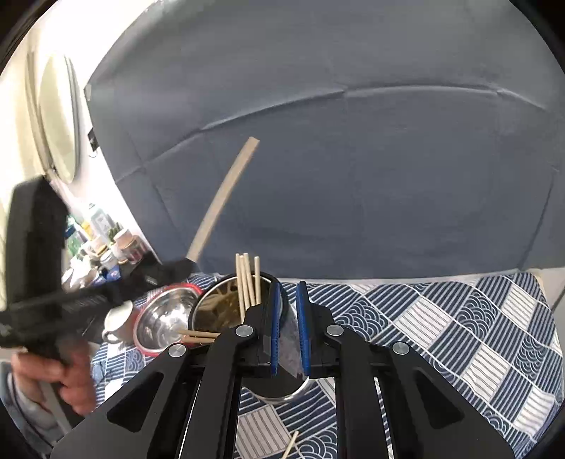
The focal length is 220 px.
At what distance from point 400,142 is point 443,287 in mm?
254

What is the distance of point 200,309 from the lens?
212 millimetres

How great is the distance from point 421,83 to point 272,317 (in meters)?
0.270

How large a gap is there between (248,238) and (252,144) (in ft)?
0.582

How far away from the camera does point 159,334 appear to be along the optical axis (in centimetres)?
36.0

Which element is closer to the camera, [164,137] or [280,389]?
[280,389]

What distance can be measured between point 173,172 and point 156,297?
0.867 feet

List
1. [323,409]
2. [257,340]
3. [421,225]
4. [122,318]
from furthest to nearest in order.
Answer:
[122,318] > [421,225] > [323,409] > [257,340]

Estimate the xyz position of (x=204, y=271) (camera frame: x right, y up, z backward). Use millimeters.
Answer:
(-193, -92, -518)

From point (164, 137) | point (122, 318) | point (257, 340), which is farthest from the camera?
point (122, 318)

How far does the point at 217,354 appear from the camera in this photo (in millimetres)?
67

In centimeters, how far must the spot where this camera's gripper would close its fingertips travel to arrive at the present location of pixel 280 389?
17.5

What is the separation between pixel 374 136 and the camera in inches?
8.73

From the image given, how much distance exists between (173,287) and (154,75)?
416 mm

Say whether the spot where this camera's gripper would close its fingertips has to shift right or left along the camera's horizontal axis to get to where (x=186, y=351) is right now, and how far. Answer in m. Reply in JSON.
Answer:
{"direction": "left", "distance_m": 0.036}

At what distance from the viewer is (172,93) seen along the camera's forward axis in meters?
0.258

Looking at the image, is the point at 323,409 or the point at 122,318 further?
the point at 122,318

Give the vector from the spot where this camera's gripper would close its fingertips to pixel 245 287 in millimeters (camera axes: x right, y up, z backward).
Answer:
(-39, -18, -89)

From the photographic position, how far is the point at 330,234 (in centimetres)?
33.0

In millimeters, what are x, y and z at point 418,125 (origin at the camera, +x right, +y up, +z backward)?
(159, 127, -193)

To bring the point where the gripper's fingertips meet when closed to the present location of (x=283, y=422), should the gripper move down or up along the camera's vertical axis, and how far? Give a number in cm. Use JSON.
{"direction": "down", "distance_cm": 21.0}

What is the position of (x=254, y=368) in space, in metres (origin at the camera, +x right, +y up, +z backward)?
(-0.010, -0.047, -0.066)

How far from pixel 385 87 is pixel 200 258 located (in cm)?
49.1

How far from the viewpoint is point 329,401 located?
218mm

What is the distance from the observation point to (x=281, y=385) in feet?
0.686

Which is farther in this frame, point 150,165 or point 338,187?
point 150,165

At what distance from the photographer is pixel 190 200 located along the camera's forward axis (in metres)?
0.384
